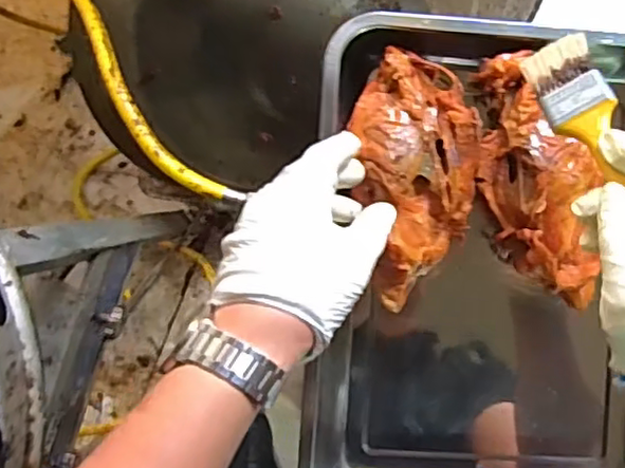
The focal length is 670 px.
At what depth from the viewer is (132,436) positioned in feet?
1.156

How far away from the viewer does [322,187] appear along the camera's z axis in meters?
0.413

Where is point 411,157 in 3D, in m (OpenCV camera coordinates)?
(0.074, -0.056, 0.481)

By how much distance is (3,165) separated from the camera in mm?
1246

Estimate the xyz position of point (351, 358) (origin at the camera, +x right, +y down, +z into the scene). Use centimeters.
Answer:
(3.5, 10.2, 57.0)

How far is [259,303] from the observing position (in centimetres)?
37.5

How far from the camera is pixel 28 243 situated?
657 millimetres

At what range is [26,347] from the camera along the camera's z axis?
618mm

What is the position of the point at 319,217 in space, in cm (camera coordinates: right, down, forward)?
(0.6, -1.1, 40.6)

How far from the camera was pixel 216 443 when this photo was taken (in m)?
0.351

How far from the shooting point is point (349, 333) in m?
0.551

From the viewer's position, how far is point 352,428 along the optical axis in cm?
56.2
